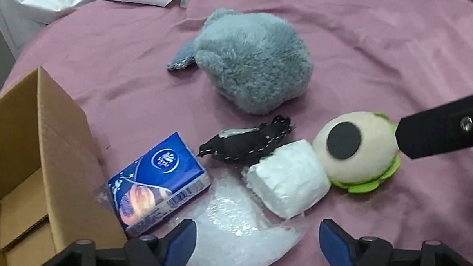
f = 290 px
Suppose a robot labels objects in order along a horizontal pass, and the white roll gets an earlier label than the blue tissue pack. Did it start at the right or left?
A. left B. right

B

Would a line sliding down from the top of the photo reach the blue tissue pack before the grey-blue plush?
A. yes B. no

B

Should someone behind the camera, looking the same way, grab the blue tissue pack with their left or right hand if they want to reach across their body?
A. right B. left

A

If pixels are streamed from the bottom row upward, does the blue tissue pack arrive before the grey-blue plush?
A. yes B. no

A

